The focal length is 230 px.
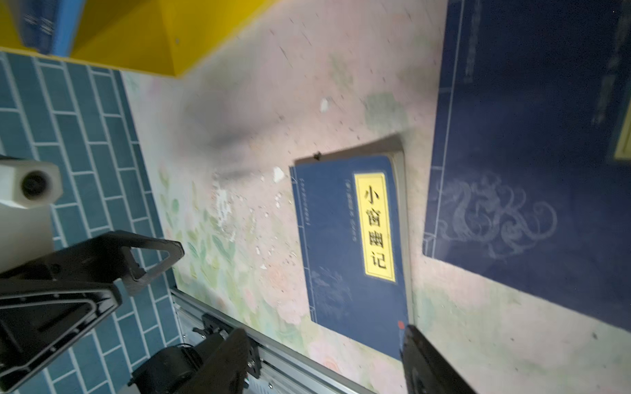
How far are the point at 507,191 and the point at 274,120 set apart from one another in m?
0.231

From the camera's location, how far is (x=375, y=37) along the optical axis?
18.9 cm

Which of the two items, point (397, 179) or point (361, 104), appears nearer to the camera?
point (397, 179)

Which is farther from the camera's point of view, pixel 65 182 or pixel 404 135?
pixel 65 182

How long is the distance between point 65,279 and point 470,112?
313 mm

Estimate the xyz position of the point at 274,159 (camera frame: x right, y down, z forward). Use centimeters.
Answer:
(-5.1, -4.4, 29.2)

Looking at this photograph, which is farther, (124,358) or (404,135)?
(124,358)

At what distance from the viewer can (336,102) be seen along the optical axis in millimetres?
222

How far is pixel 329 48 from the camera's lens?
216 mm

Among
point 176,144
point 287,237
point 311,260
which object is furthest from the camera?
point 176,144

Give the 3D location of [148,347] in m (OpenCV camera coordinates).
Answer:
(-0.443, 0.374, 0.609)

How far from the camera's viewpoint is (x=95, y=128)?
0.561 meters

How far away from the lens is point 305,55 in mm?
234

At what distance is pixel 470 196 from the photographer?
0.528 feet

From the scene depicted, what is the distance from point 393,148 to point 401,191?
0.117 ft

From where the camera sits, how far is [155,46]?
0.358 meters

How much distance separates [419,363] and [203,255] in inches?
19.17

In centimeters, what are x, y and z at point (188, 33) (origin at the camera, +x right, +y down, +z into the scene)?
(-18.1, -21.7, 33.9)

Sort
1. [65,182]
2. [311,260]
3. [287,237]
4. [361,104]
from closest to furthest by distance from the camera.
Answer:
[361,104], [311,260], [287,237], [65,182]

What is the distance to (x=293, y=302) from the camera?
32.3 cm

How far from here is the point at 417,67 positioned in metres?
0.174

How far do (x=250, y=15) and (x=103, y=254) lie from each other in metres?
0.275

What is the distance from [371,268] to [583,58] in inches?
7.32
